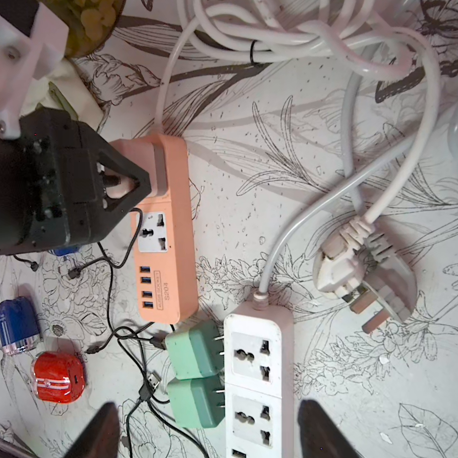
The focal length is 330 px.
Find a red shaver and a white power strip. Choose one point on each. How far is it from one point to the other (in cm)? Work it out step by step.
Red shaver: at (57, 377), depth ≈ 39.9 cm
White power strip: at (257, 332), depth ≈ 25.8 cm
Gap across the image ≈ 23.6 cm
Depth gap = 39.9 − 25.8 = 14.1 cm
Distance = √(gap across the image² + depth gap²) = √(23.6² + 14.1²) = 27.5 cm
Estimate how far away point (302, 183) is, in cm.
26.1
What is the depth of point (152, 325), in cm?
35.4
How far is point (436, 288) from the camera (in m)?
0.223
